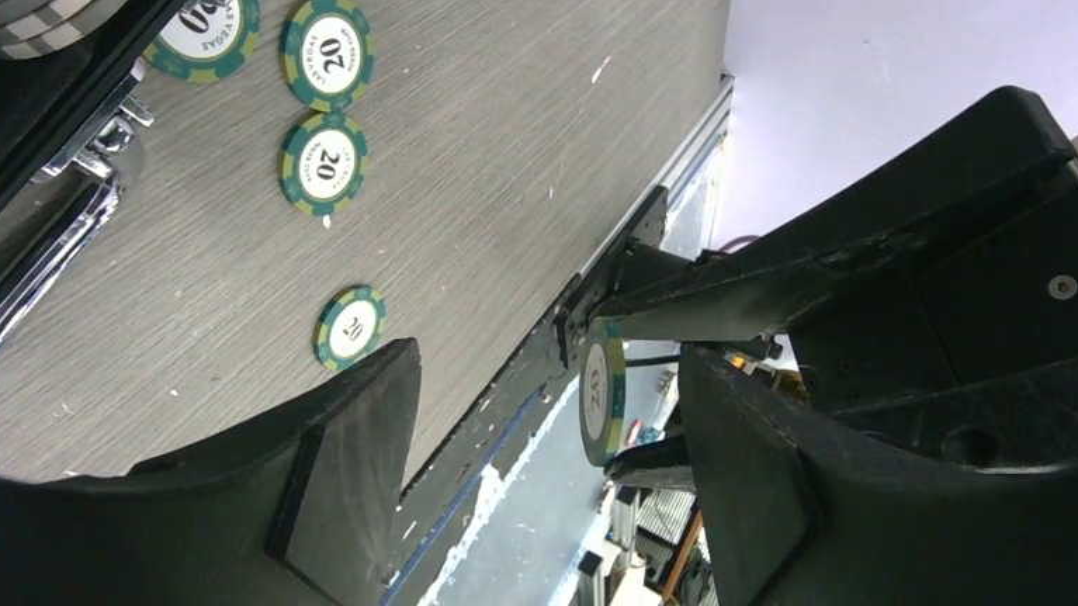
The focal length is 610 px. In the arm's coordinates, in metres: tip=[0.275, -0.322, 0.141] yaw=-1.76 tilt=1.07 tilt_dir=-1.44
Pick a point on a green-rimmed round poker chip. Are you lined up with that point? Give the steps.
Green-rimmed round poker chip: at (603, 363)
Going straight down, the gripper lands at: (222, 220)
Gap right in the image ≈ 0.012 m
Gap up in the image ≈ -0.011 m
Image right, in the arm's axes = (cos(yaw), sin(yaw)) = (cos(-1.76), sin(-1.76)) = (-0.188, -0.982)
Image up, in the arm's axes = (-sin(yaw), cos(yaw)) = (0.982, -0.188)
Move = gap right × image right + gap up × image up = 0.012 × (-0.188, -0.982) + (-0.011) × (0.982, -0.188) = (-0.013, -0.010) m
Goal = tip + move = (0.275, -0.322) + (-0.013, -0.010) = (0.262, -0.332) m
Distance to move = √((-0.013)² + (-0.010)²) = 0.016 m
Lined up (within 0.02 m)? 0.016 < 0.02, so yes
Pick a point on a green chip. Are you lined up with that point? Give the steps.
Green chip: at (322, 159)
Going straight down, the gripper lands at: (222, 220)
Gap right in the image ≈ 0.041 m
Gap up in the image ≈ 0.007 m
Image right, in the arm's axes = (cos(yaw), sin(yaw)) = (cos(-1.76), sin(-1.76)) = (-0.188, -0.982)
Image up, in the arm's axes = (-sin(yaw), cos(yaw)) = (0.982, -0.188)
Move = gap right × image right + gap up × image up = 0.041 × (-0.188, -0.982) + 0.007 × (0.982, -0.188) = (-0.001, -0.042) m
Goal = tip + move = (0.275, -0.322) + (-0.001, -0.042) = (0.274, -0.364) m
Distance to move = √((-0.001)² + (-0.042)²) = 0.042 m
Lined up (within 0.02 m)? 0.042 ≥ 0.02, so no
